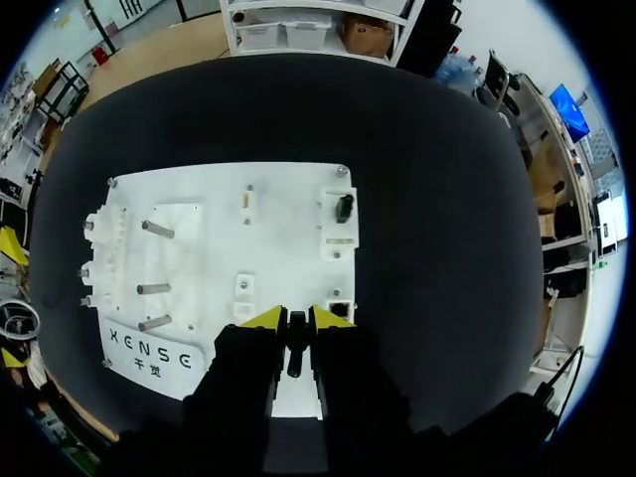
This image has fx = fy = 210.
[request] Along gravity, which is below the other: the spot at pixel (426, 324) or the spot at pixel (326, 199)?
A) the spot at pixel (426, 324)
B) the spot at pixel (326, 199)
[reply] A) the spot at pixel (426, 324)
